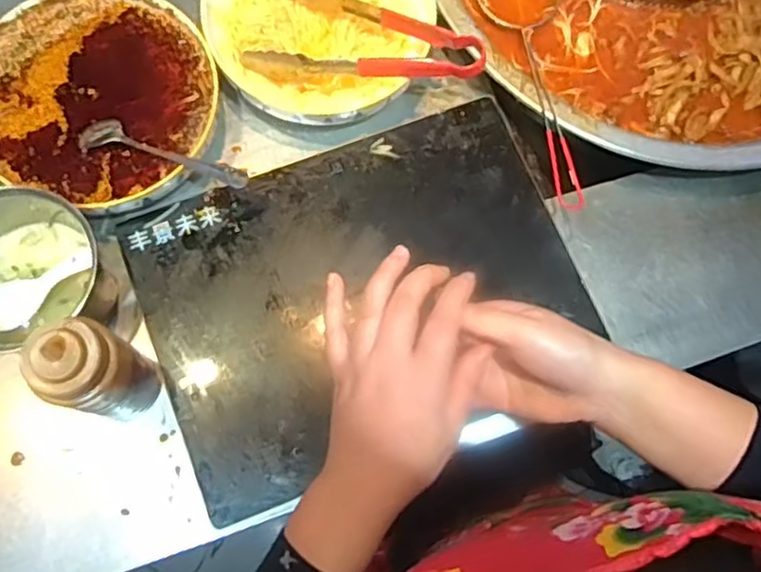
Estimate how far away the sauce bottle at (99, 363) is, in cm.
53.5
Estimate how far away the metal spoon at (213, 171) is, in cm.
61.8
